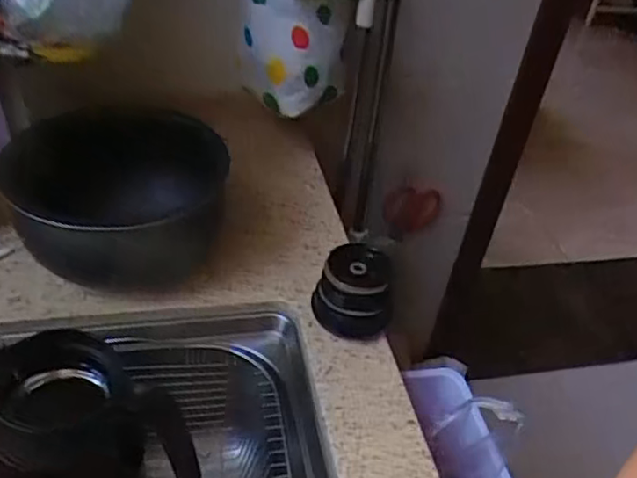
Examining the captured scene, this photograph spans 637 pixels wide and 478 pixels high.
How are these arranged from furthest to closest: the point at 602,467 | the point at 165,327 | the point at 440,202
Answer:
the point at 602,467 > the point at 440,202 > the point at 165,327

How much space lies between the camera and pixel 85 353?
47.2cm

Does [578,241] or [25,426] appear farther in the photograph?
[578,241]

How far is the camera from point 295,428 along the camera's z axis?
0.606 meters

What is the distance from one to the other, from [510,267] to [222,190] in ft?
4.114

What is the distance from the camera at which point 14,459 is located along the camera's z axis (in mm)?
545

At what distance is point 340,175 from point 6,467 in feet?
2.146

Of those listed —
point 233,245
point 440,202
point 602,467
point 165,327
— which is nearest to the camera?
point 165,327

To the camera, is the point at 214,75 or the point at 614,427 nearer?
the point at 214,75

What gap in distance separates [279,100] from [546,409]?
114.3 centimetres

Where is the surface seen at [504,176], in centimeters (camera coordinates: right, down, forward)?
(33.5, -11.3, 111.3)

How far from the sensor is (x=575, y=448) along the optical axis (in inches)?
61.21

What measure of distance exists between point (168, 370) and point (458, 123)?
28.81 inches

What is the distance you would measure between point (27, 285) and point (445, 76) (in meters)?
0.621

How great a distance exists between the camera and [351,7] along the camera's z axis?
2.518 ft

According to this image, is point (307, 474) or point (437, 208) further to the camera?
point (437, 208)

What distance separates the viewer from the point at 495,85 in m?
1.074

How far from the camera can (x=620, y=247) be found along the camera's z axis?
6.095ft

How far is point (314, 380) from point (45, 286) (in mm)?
300

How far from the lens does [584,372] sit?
154.7 centimetres

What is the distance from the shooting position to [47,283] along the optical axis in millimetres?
652

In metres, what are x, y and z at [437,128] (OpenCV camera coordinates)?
(0.218, -0.201, 1.125)

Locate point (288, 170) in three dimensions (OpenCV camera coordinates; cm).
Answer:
(-4.1, -9.3, 84.1)
